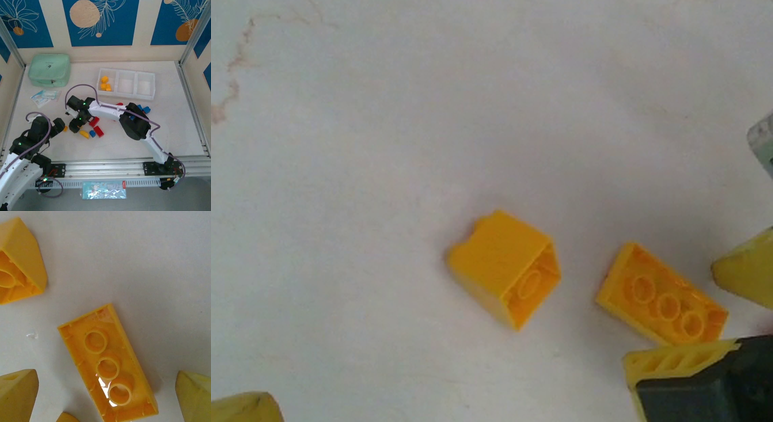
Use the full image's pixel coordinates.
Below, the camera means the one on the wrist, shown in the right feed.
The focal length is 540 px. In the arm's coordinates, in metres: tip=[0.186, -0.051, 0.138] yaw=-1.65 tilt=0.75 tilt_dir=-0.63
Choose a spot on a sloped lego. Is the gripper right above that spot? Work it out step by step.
Sloped lego: at (503, 266)
Going straight down, the gripper lands at: (406, 361)
Gap right in the picture ≈ 0.029 m
Gap up in the picture ≈ 0.035 m
Picture right, in the arm's axes = (cos(yaw), sin(yaw)) = (cos(-1.65), sin(-1.65)) = (-0.079, -0.997)
Picture up, in the arm's axes = (-sin(yaw), cos(yaw)) = (0.997, -0.079)
Move = gap right * picture right + gap up * picture up = 0.029 * (-0.079, -0.997) + 0.035 * (0.997, -0.079) = (0.033, -0.032) m
Target = tip + move = (0.186, -0.051) + (0.033, -0.032) = (0.219, -0.083) m
Length of the move = sqrt(0.033^2 + (-0.032)^2) = 0.046 m
Lined up (within 0.02 m)? 0.046 >= 0.02, so no
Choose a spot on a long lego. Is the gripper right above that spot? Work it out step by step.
Long lego: at (663, 293)
Going straight down, the gripper lands at: (406, 361)
Gap right in the picture ≈ 0.116 m
Gap up in the picture ≈ 0.026 m
Picture right, in the arm's axes = (cos(yaw), sin(yaw)) = (cos(-1.65), sin(-1.65)) = (-0.079, -0.997)
Picture up, in the arm's axes = (-sin(yaw), cos(yaw)) = (0.997, -0.079)
Move = gap right * picture right + gap up * picture up = 0.116 * (-0.079, -0.997) + 0.026 * (0.997, -0.079) = (0.017, -0.118) m
Target = tip + move = (0.186, -0.051) + (0.017, -0.118) = (0.203, -0.169) m
Length of the move = sqrt(0.017^2 + (-0.118)^2) = 0.119 m
Lined up (within 0.02 m)? 0.119 >= 0.02, so no
